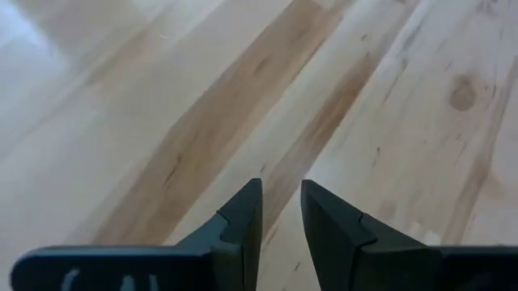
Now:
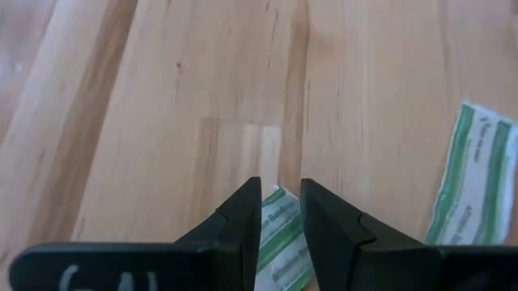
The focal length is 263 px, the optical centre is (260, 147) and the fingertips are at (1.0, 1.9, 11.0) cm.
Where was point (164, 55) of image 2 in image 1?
[370, 136]
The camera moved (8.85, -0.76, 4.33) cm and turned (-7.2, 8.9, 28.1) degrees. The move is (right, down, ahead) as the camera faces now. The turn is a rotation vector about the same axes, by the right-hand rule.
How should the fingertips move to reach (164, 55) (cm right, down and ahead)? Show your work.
Match in image 1: (370, 136)
Lens distortion: small
Without the rotation = (370, 136) rotated by (7.2, -8.9, -28.1) degrees = (303, 65)
Disparity in x = 303 - 164 = 139 px
Pixels from centre = 303 - 260 = 43 px
Depth = (focal length * move right - pixels from centre * move ahead) / disparity = (263 * 8.85 - 43 * 4.33) / 139 = (2327.55 - 186.19) / 139 = 2141.36 / 139 = 15.4 cm
Right of the camera = (x - centre x) * depth / focal length = (164 - 260) * 15.4 / 263 = -5.6 cm
Down from the camera = (y - centre y) * depth / focal length = (55 - 147) * 15.4 / 263 = -5.4 cm
From the fingertips = (right, down, depth) - fingertips = (-5.6, -5.4, 15.4) - (1.0, 1.9, 11.0) = (-6.6, -7.3, 4.4) cm
Between the fingers? no
